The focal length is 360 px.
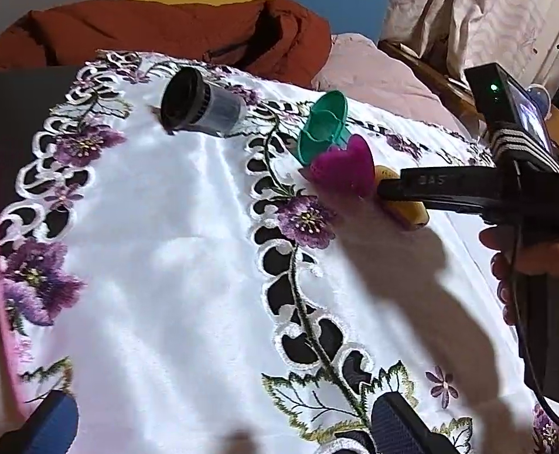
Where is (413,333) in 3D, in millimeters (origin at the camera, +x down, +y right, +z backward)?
(67, 92, -222)

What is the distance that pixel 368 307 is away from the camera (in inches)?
8.84

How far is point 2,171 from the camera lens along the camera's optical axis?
0.21 m

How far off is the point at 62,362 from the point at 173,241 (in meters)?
0.10

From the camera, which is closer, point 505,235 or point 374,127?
point 505,235

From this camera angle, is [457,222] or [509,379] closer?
[509,379]

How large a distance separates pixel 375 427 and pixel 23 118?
0.36 meters

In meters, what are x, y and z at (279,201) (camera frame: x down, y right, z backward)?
(-0.019, 0.000, -0.274)

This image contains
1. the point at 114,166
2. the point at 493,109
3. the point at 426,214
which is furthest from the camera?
the point at 426,214

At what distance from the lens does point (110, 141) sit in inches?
10.43

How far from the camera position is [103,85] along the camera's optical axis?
341 mm

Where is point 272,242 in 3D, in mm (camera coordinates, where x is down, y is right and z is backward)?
(10, -5, -244)

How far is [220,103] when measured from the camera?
1.002ft

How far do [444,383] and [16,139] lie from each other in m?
0.38

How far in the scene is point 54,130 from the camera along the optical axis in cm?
25.9

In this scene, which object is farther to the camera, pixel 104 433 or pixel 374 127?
pixel 374 127

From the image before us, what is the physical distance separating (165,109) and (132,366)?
0.24 metres

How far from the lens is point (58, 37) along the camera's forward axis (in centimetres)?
53.0

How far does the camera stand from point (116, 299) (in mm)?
170

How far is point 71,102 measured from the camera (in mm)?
299

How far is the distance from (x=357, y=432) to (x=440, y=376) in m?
0.08

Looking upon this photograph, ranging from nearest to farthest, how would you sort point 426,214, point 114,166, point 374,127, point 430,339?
point 430,339 → point 114,166 → point 426,214 → point 374,127

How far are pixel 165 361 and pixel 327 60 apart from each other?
2.446 feet
